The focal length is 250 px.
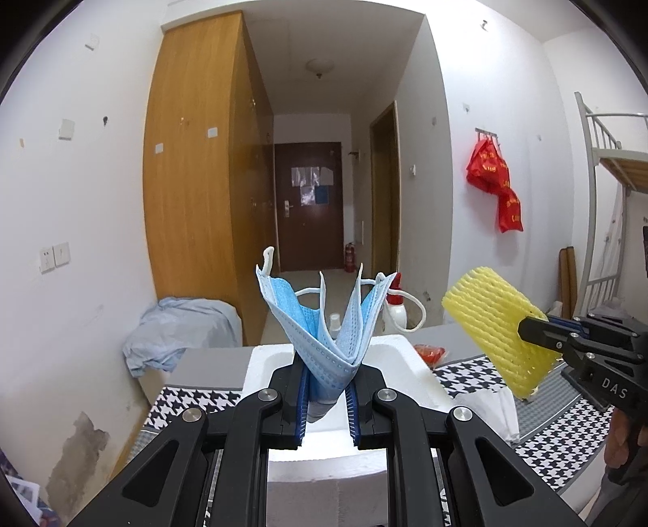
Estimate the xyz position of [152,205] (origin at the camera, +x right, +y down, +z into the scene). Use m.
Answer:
(-1.052, -0.461, 1.190)

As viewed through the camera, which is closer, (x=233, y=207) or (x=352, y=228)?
(x=233, y=207)

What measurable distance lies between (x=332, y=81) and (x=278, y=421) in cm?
319.0

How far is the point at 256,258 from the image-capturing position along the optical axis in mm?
2052

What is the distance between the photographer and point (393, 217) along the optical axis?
2492 mm

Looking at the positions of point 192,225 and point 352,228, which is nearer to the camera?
point 192,225

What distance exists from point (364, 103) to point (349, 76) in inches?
23.82

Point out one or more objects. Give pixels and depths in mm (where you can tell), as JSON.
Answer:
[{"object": "white tissue", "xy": [493, 410], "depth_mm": 295}, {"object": "folded blue face mask", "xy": [319, 320]}, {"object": "white foam box", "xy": [409, 372], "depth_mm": 225}]

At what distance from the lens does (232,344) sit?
1.307m

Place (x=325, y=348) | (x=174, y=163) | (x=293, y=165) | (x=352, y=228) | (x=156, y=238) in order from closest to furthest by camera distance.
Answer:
(x=325, y=348) → (x=174, y=163) → (x=156, y=238) → (x=293, y=165) → (x=352, y=228)

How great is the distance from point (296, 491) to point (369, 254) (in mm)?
3094

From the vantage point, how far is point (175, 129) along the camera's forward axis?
1.071 metres

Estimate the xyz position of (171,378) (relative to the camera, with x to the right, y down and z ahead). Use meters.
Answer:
(-0.330, 0.206, 0.429)

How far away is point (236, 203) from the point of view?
140.4 cm

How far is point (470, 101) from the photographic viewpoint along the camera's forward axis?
42.52 inches

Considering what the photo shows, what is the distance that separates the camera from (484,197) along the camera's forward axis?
1.279 meters

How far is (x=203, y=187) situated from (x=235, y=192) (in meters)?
0.204

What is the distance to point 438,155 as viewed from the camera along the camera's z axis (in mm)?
1340
